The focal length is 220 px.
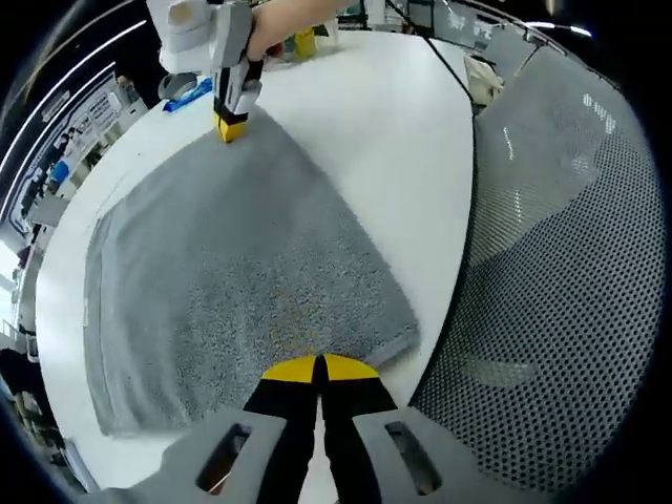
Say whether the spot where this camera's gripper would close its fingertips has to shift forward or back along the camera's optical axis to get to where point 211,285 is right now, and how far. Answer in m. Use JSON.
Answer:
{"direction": "forward", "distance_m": 0.029}

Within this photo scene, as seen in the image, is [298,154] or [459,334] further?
[298,154]

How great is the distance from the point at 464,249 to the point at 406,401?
0.380 feet

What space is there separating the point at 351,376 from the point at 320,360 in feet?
0.084

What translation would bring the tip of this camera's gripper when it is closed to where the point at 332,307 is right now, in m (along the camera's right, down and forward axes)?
(0.005, -0.019, 0.009)

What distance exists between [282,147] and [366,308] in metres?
0.185

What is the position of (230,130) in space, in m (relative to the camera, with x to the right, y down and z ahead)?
(-0.116, -0.149, 0.218)

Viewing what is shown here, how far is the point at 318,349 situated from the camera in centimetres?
11.9

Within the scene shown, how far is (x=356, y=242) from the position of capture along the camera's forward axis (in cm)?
15.4

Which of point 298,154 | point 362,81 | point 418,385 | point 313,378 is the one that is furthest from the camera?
point 362,81

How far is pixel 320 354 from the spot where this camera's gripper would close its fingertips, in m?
0.010

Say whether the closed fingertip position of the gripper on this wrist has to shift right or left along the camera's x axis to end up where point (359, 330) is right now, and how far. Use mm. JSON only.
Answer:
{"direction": "right", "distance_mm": 21}

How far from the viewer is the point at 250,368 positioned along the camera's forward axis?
11.7 cm

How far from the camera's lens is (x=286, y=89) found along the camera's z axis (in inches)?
12.56

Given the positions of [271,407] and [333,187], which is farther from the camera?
[333,187]

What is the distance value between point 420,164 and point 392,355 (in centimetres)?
16.9

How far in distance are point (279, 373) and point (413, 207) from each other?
148 millimetres

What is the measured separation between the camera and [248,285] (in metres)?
0.148

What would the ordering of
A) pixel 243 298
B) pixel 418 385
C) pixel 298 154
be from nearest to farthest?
pixel 418 385
pixel 243 298
pixel 298 154

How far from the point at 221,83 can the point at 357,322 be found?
0.880 feet

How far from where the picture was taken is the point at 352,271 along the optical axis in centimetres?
14.4

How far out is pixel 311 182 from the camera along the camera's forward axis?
18.5 centimetres

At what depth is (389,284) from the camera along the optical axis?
138 mm

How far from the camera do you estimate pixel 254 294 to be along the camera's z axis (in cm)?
14.3

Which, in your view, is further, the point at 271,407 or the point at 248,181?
the point at 248,181

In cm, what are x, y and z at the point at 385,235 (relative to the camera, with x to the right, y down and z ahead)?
(4.2, -1.4, 15.5)

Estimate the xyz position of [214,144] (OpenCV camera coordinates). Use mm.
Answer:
(-153, -151, 246)
